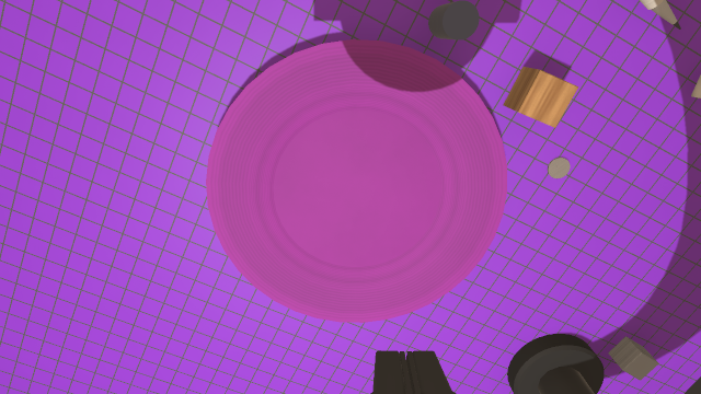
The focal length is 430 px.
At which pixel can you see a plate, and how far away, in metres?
(356, 181), 0.362 metres

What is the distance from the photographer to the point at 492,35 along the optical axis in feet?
1.073

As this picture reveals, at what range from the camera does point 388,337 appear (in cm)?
42.5

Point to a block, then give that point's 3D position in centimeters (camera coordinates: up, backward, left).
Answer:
(540,95), at (7.3, -31.2, -13.7)

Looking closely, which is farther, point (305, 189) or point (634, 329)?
point (634, 329)

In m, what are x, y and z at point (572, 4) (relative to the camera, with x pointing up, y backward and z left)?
(0.143, -0.321, -0.164)

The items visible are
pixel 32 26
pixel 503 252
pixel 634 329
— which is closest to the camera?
pixel 32 26

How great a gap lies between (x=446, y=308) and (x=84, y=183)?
33.9cm

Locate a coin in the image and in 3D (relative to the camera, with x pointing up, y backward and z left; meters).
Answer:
(559, 167), at (0.024, -0.365, -0.176)

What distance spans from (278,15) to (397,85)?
101 millimetres

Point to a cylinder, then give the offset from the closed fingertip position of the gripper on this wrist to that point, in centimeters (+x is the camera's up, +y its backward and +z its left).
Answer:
(454, 20), offset (17.2, -13.4, -4.9)

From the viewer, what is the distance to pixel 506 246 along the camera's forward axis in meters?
0.393

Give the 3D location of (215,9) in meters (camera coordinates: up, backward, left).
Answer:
(0.137, -0.315, 0.099)

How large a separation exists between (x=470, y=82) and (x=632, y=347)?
1.009 feet

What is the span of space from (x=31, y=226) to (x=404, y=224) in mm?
322

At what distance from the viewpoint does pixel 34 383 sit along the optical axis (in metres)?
0.433

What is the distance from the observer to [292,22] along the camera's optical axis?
0.320 metres

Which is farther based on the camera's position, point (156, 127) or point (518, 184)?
point (518, 184)

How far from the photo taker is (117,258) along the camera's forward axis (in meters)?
0.386

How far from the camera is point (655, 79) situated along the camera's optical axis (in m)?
0.342

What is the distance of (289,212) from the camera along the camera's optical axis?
37.0 centimetres
